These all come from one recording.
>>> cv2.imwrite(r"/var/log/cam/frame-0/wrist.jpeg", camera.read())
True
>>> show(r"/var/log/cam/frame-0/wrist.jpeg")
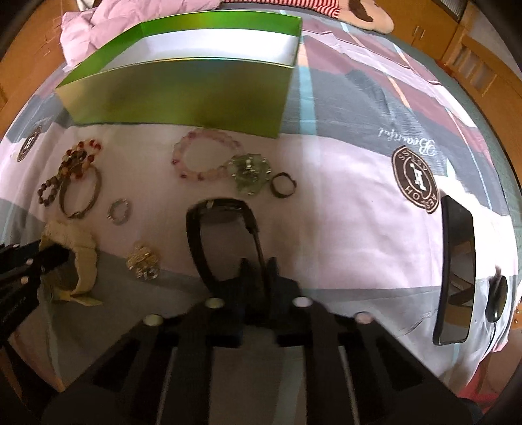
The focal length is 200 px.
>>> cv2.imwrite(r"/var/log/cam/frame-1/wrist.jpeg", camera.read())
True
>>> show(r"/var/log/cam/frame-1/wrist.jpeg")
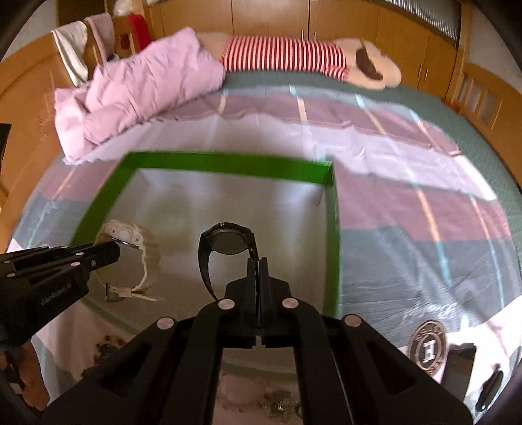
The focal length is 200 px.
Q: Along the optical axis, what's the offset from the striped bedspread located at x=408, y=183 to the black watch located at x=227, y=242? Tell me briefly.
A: Something like -13.5 cm.
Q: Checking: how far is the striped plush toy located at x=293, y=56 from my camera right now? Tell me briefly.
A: I'd estimate 63.3 cm.
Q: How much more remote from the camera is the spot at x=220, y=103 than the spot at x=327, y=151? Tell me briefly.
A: Around 14.8 cm, I think.
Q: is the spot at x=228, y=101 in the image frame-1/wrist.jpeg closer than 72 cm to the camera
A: Yes
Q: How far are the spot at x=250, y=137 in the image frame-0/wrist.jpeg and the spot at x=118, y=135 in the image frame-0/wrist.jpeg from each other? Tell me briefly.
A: Just about 14.1 cm.
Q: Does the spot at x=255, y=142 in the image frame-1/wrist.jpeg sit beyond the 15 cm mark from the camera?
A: Yes
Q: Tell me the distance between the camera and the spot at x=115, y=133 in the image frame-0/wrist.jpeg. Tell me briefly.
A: Estimated at 16.4 cm.
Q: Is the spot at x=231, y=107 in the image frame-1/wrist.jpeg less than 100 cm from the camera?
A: Yes
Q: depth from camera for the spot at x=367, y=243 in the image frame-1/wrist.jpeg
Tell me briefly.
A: About 22.3 cm.
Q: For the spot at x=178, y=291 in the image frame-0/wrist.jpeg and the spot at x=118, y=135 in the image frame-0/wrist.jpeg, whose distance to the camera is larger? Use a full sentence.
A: The spot at x=118, y=135 in the image frame-0/wrist.jpeg is further away.
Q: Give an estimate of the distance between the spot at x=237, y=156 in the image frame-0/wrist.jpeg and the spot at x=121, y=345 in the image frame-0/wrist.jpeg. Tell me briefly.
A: That's roughly 14.9 cm.
